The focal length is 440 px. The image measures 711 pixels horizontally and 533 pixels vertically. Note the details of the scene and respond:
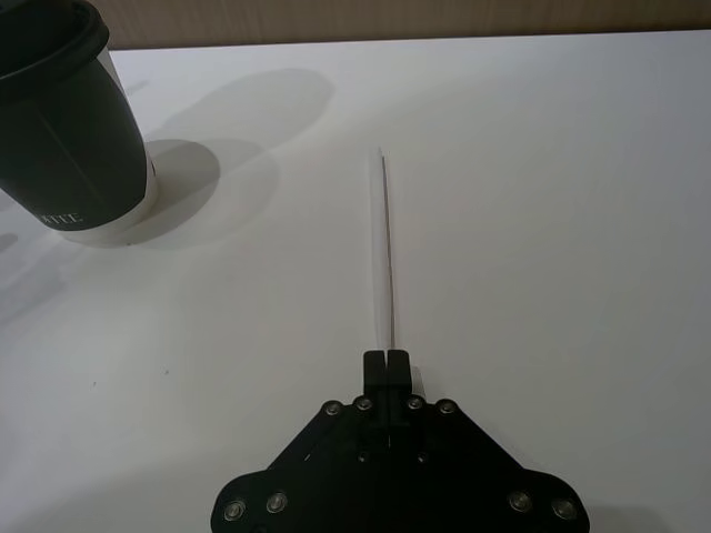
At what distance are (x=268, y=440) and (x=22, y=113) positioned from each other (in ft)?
0.528

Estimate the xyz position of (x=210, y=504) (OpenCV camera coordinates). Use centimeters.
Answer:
(-5.0, 8.3, 15.1)

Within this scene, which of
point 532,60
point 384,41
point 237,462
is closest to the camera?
point 237,462

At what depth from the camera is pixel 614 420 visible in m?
0.158

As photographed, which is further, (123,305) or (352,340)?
(123,305)

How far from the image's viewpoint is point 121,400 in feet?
0.587

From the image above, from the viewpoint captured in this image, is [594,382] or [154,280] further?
[154,280]

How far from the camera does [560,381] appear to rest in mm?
169

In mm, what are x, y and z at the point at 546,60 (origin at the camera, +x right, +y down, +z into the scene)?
(142, -154, 326)

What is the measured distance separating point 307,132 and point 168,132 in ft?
0.329

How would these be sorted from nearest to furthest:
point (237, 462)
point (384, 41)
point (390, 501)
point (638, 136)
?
point (390, 501), point (237, 462), point (638, 136), point (384, 41)

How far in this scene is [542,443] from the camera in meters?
0.155

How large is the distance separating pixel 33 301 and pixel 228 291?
100 millimetres

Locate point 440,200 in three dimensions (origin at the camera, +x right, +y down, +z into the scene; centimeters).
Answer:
(4.6, -3.6, 23.9)

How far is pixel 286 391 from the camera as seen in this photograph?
0.577ft

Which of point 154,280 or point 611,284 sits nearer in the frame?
point 611,284

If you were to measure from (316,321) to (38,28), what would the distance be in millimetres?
162

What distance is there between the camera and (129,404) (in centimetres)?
17.8

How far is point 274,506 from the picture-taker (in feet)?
0.327

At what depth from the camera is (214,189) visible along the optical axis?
0.857ft

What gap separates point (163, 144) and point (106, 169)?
9.0 centimetres

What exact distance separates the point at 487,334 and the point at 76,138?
199 millimetres

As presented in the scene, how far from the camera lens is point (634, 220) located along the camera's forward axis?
0.220 m
